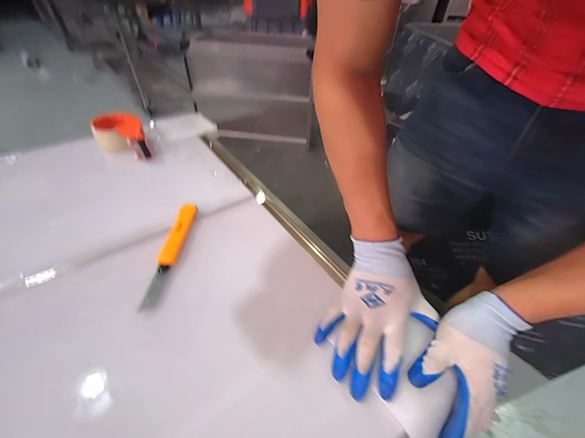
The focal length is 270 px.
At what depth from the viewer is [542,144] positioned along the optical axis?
37.5 centimetres

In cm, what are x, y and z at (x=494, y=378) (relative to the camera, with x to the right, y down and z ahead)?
(22.8, 18.0, 30.5)

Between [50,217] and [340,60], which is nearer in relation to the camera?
[340,60]

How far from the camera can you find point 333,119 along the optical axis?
1.133 feet

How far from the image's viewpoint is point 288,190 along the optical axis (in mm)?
1516

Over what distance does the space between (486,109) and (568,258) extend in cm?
24.3

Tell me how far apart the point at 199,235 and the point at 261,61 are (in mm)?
1485

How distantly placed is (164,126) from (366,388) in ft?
2.560

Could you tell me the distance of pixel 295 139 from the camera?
1809 millimetres

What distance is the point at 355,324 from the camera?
0.354 meters

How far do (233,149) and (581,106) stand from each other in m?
1.639

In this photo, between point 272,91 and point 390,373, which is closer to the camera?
point 390,373

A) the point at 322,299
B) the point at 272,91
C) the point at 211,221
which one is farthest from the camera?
the point at 272,91

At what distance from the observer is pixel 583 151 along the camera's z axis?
350mm

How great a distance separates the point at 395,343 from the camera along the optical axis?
13.15 inches

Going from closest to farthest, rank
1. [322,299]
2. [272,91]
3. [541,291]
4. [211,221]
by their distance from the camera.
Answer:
[541,291] < [322,299] < [211,221] < [272,91]

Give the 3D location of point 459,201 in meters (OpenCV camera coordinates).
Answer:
(0.314, -0.033, 0.509)

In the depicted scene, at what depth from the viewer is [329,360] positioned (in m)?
0.349

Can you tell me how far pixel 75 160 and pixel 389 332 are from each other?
0.780m

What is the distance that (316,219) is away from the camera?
1.326 meters

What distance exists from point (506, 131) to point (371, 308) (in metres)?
0.327

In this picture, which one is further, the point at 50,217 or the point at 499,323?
the point at 50,217

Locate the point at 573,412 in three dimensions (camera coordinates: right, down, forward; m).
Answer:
(0.843, 0.583, 0.814)
